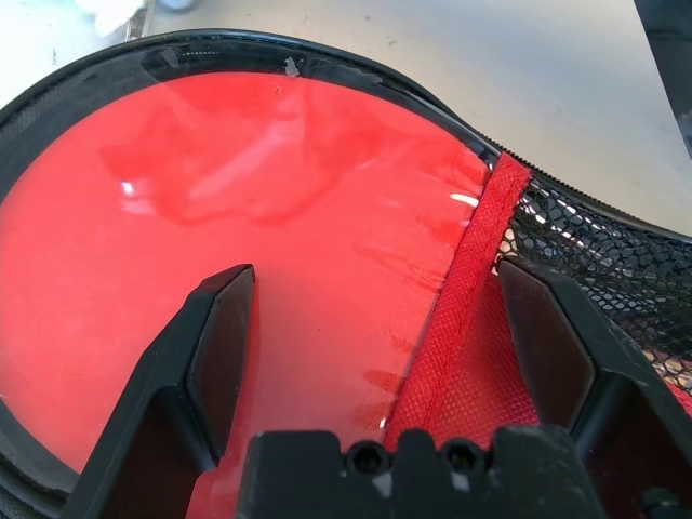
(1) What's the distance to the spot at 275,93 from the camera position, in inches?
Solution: Its depth is about 5.8 inches.
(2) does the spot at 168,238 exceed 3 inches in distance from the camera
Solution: yes
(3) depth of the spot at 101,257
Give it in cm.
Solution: Depth: 12.7 centimetres.
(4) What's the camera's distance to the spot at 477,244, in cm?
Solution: The spot at 477,244 sits about 12.7 centimetres away.
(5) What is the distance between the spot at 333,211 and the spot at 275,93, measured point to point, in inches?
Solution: About 1.9 inches.
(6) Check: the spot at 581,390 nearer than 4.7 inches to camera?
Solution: yes
